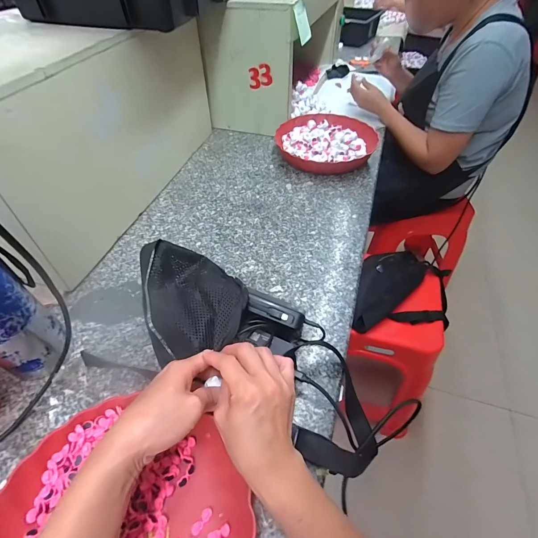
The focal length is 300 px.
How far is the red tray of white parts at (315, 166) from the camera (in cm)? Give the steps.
Opposite edges: (274, 141), (379, 141)
True size ≈ 26.1 cm
Size in the image = 379 - 274 = 105 px
Distance = focal length * true size / size in the image = 300 * 26.1 / 105 = 74.6 cm
